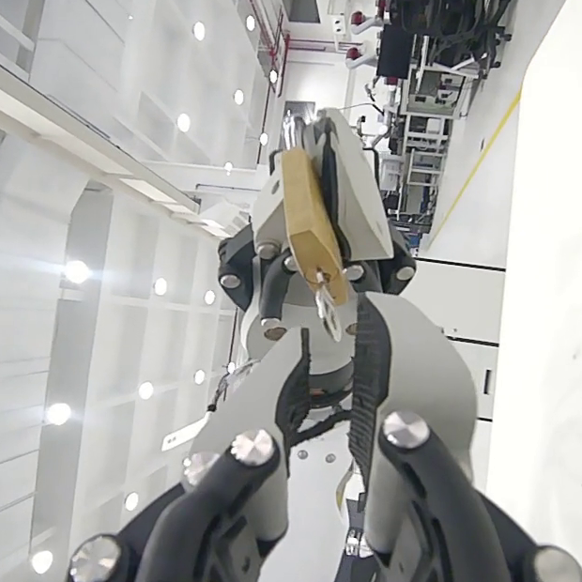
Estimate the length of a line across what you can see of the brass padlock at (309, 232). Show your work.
Real size: about 5.2 cm
Endpoints: (283, 151), (332, 304)
Apparent size = sqrt((332 - 283)^2 + (304 - 151)^2) = 161 px
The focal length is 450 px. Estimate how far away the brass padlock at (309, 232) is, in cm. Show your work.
Distance from the camera = focal length * real size / apparent size = 450 * 5.2 / 161 = 14.5 cm
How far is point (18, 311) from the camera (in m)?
3.466
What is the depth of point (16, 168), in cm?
326.3
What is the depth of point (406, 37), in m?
3.893
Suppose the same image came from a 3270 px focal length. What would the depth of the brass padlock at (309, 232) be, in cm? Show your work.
Distance from the camera = focal length * real size / apparent size = 3270 * 5.2 / 161 = 105.6 cm
